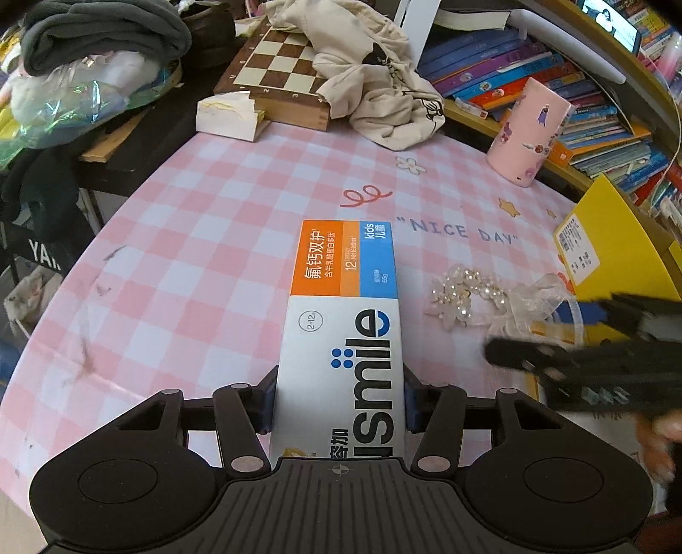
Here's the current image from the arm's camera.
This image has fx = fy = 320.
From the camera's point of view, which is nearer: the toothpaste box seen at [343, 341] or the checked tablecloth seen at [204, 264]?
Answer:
The toothpaste box.
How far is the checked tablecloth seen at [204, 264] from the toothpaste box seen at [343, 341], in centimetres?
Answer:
13 centimetres.
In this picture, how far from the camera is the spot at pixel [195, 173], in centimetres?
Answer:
27 centimetres.
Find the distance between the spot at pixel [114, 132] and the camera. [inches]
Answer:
10 inches.
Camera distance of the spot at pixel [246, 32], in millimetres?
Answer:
335 millimetres.
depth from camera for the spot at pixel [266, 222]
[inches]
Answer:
10 inches.
